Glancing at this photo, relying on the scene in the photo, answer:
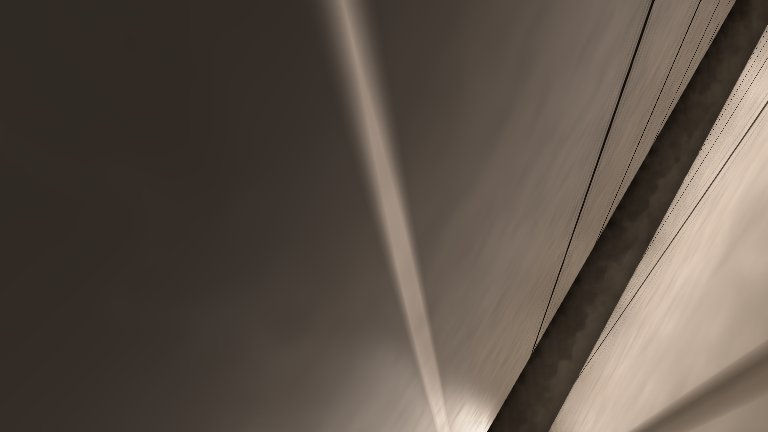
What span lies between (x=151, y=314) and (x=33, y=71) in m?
0.052

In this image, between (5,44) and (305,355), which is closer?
(5,44)

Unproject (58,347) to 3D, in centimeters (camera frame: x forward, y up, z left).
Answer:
(9.2, -2.0, 5.0)

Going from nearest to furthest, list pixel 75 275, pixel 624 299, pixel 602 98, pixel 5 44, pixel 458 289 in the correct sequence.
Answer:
pixel 5 44 < pixel 75 275 < pixel 458 289 < pixel 602 98 < pixel 624 299

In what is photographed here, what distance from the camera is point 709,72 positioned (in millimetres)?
1529

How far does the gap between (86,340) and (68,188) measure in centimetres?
3.0

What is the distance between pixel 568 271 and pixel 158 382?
964mm

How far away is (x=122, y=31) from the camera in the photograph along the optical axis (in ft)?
0.248

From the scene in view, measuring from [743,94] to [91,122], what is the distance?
37.34 inches

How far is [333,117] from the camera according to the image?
0.422 feet

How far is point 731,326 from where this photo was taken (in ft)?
0.573

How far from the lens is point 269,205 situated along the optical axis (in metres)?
0.124

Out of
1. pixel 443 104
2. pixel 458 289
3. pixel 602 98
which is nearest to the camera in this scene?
pixel 443 104

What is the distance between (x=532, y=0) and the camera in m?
0.203

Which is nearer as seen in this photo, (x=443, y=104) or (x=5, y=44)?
(x=5, y=44)

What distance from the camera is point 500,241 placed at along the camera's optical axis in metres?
0.360

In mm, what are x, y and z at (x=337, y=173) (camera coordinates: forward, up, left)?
(142, 10, 11)

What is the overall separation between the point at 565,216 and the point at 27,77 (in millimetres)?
567

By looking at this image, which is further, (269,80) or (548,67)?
(548,67)

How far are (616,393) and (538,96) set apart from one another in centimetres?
20.8

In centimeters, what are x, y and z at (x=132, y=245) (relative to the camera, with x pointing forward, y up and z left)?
(9.5, -0.5, 4.0)

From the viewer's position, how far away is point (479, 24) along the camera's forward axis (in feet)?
0.569

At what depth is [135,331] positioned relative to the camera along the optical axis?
0.347 feet
